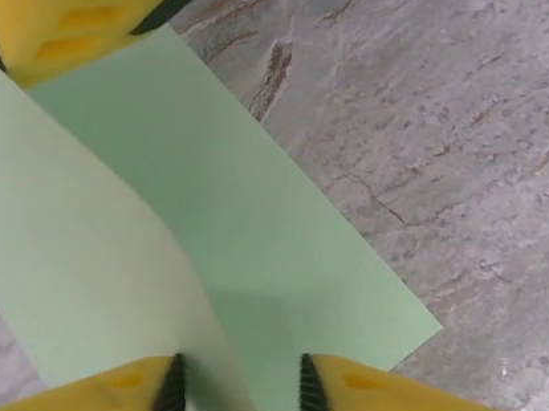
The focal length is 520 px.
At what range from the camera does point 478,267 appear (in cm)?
12.3

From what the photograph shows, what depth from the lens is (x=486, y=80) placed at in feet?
0.408

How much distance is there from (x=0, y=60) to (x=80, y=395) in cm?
5.6

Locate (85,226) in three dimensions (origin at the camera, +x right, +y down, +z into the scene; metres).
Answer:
(-0.053, 0.006, 0.143)

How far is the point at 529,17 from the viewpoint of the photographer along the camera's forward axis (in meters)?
0.123

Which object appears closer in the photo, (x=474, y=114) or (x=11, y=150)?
(x=474, y=114)

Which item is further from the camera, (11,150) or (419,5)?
(11,150)

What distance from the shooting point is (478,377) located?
0.122m

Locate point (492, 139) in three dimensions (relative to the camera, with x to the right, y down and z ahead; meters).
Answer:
(0.050, -0.015, 0.124)

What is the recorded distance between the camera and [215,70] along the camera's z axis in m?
0.139

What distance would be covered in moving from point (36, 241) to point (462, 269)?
0.115 metres

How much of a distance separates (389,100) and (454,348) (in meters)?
0.060

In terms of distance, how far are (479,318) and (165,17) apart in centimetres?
9.4

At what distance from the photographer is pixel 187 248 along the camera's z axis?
0.456 feet

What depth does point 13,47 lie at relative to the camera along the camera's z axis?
0.077 metres

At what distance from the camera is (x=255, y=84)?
13.7 cm

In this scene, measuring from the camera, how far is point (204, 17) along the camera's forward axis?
5.53 inches

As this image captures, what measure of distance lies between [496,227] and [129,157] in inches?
3.77

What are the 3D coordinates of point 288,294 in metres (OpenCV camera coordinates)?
(0.003, 0.022, 0.133)

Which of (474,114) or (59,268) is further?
(59,268)
